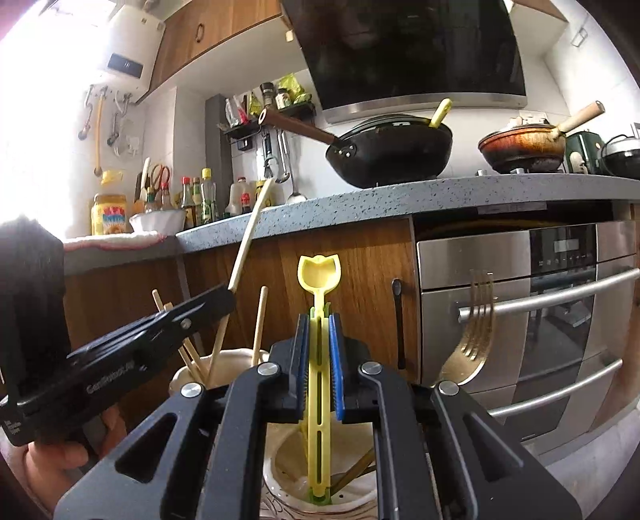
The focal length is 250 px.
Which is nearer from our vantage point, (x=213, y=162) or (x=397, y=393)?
(x=397, y=393)

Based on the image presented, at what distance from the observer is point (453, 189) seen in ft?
0.95

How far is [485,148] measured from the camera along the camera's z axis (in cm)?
53.9

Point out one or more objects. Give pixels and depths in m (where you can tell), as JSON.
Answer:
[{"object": "gold fork", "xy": [472, 336]}, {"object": "yellow slotted utensil", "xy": [319, 276], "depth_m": 0.154}]

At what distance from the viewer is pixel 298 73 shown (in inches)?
33.79

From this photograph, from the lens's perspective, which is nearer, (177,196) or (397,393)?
(397,393)

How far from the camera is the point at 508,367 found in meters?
0.31

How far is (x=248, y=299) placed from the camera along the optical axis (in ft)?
1.47

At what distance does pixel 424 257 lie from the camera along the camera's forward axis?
0.34 m

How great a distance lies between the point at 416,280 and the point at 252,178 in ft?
2.95

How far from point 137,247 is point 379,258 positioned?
420 millimetres

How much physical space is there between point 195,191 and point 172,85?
593 mm

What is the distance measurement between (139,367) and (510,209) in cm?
55.5

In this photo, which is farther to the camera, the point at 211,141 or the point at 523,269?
the point at 211,141

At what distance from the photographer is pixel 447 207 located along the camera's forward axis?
29.7cm

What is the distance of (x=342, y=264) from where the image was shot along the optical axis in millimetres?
384

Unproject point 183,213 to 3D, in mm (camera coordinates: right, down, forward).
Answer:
(-400, -146, 651)

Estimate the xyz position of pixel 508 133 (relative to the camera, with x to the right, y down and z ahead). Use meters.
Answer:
(0.499, -0.337, 0.428)
